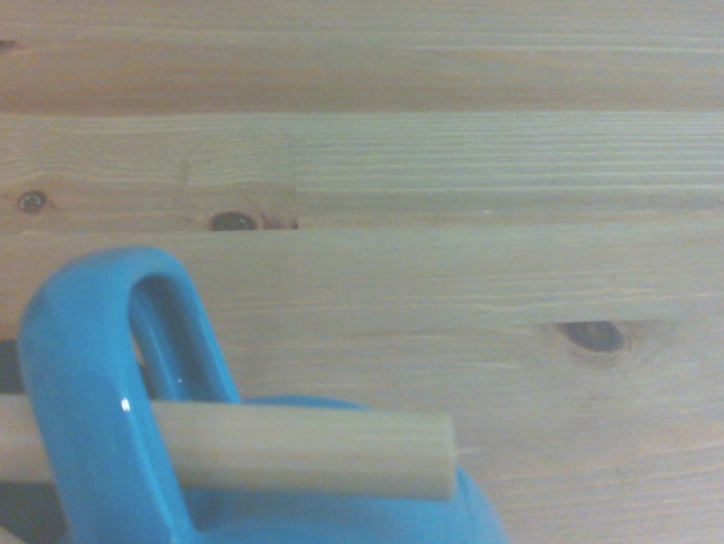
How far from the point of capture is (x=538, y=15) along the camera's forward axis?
417 mm

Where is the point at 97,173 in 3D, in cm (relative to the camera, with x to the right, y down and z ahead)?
(-11.1, -4.1, 34.3)

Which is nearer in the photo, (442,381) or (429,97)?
(442,381)

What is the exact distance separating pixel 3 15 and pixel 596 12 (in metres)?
0.287

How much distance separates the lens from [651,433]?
0.341 meters

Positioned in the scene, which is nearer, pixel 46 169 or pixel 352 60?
pixel 46 169

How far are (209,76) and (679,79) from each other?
233 mm

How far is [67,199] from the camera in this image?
337 mm

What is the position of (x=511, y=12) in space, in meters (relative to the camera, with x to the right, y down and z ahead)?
(0.075, -0.130, 0.414)

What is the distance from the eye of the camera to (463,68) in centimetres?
39.6

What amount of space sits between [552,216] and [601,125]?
59mm

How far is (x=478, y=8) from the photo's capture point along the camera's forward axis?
0.412 metres

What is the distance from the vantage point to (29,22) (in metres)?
0.365

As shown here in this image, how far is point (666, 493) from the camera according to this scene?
0.332 m

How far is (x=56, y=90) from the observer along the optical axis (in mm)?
355

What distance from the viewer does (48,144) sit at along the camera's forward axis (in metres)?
0.345

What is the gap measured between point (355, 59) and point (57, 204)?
15.1 centimetres

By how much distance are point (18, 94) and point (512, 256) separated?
0.224 m

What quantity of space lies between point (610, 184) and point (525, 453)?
0.444 ft

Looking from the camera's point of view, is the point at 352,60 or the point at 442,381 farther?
the point at 352,60

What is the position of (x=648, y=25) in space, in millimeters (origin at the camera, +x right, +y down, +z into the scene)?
(147, -127, 427)
